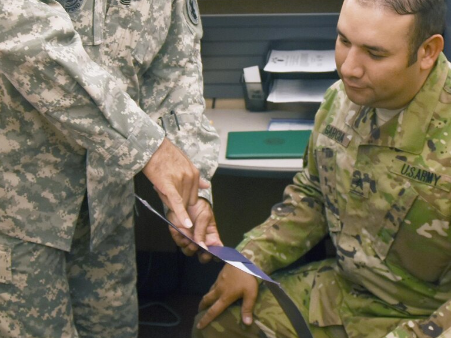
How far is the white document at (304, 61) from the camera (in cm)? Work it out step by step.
Endpoints: (264, 66), (336, 66)
Actual size ≈ 21.1 cm
Apparent size = 336 - 264 = 72 px
Focal length ≈ 660 px
Distance = focal length · actual size / apparent size = 660 · 21.1 / 72 = 193.4 cm
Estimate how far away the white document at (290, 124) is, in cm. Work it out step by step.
Endpoints: (268, 124), (313, 124)
Actual size ≈ 12.8 cm
Apparent size = 313 - 268 = 45 px
Distance = focal length · actual size / apparent size = 660 · 12.8 / 45 = 187.7 cm
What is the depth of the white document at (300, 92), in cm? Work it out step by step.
Endpoints: (266, 100), (334, 81)
Actual size ≈ 20.5 cm
Apparent size = √((334 - 266)² + (100 - 81)²) = 71 px
Distance = focal length · actual size / apparent size = 660 · 20.5 / 71 = 190.6 cm
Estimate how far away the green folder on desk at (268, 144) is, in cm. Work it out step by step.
Endpoints: (226, 145), (307, 144)
Actual size ≈ 21.1 cm
Apparent size = √((307 - 226)² + (145 - 144)²) = 81 px
Distance = focal length · actual size / apparent size = 660 · 21.1 / 81 = 171.9 cm
